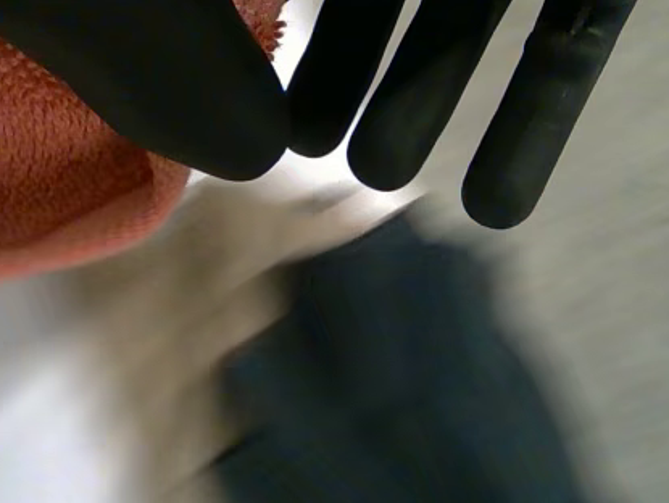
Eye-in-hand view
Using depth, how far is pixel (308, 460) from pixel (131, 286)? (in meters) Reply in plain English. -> The Euclidean distance from pixel (308, 460) to pixel (131, 286) measures 0.095 m.
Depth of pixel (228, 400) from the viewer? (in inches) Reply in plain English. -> The z-distance from the camera to pixel (228, 400) is 8.9 in.
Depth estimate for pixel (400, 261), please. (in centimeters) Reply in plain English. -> In camera coordinates, pixel (400, 261) has a depth of 21.4 cm.
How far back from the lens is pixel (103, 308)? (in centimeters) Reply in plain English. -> Pixel (103, 308) is at a depth of 23.1 cm.
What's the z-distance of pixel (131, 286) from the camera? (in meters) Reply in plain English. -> From where the picture was taken, pixel (131, 286) is about 0.243 m away.
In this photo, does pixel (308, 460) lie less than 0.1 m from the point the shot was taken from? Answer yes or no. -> No
